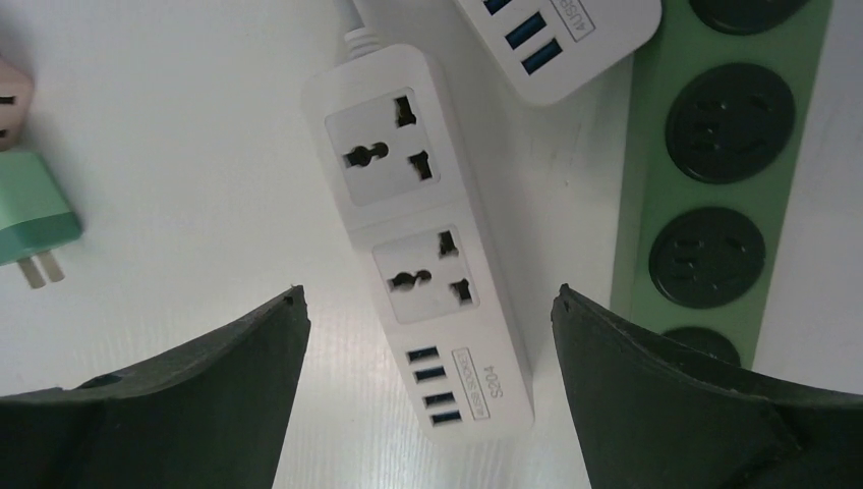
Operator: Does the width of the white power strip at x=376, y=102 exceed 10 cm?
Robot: no
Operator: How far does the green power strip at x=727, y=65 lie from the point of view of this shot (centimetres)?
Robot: 13.3 cm
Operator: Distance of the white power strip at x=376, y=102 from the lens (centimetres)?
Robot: 15.1 cm
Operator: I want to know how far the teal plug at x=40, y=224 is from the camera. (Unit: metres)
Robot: 0.198 m
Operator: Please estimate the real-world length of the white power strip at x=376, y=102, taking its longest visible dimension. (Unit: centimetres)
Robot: 15.6 cm
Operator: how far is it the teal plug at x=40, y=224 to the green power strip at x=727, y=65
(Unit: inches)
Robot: 11.0 in
